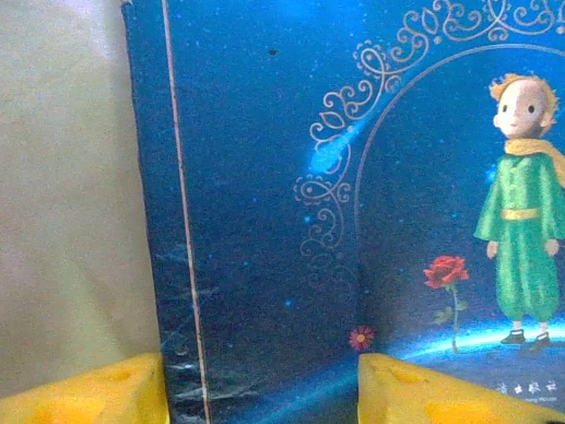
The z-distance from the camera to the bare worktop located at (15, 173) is 8.6 cm.
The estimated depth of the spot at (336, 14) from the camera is 8.9 cm.
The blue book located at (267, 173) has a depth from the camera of 8.7 cm.
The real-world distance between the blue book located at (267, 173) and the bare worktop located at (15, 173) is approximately 5.2 cm.
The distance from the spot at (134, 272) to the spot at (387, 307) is 5.5 cm.
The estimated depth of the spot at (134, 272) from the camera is 9.2 cm.
